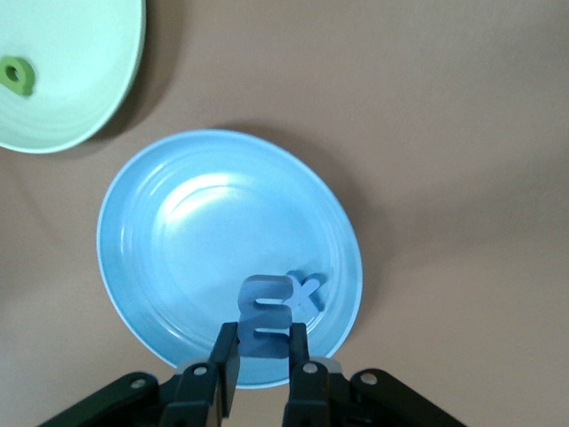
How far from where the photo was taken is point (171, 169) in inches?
9.69

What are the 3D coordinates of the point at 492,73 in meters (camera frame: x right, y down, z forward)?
(0.120, -0.082, 0.198)

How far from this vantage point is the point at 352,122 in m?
0.223

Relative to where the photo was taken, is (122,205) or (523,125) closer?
(523,125)

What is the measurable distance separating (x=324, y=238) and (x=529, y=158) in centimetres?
13.5

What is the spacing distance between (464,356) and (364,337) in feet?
0.238

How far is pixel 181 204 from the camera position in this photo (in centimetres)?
26.2

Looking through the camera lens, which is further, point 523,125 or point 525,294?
point 525,294

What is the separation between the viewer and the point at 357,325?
263mm

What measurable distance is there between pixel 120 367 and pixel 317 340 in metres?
0.208

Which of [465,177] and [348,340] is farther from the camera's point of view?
[348,340]

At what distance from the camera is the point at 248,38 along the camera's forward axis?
22.2 centimetres

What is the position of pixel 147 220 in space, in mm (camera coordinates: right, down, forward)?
(-108, 4, 267)

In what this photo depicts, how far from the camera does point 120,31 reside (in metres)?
0.232

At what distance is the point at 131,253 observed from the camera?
27.3cm

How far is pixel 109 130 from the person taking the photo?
261 mm

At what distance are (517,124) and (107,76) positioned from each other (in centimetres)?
27.1

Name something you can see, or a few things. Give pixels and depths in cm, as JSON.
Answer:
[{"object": "blue letter", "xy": [264, 318], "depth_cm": 14.9}]
